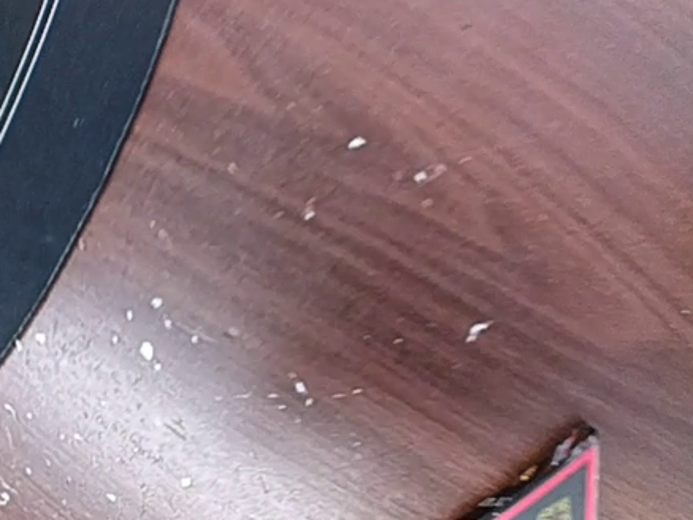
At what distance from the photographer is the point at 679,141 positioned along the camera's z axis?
0.16m

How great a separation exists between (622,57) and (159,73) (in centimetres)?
15.5

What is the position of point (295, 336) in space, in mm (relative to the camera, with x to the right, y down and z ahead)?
(-15, 23, 159)

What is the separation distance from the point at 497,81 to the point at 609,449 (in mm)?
125

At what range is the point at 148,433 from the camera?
0.16 meters

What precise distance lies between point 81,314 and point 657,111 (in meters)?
0.20

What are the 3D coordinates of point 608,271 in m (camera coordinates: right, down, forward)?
(0.084, 0.003, 0.159)

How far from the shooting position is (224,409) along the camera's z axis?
6.23 inches

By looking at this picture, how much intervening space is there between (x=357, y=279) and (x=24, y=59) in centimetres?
14.0

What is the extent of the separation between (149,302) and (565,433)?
0.454ft

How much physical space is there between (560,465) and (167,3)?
19.3cm

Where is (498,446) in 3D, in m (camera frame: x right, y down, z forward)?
(0.048, 0.058, 0.158)

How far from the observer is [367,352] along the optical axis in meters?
0.16

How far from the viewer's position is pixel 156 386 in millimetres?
159

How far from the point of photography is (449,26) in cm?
16.1

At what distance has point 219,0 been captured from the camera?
0.16 m

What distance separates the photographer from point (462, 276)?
159mm

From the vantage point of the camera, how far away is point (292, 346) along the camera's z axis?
15.9cm
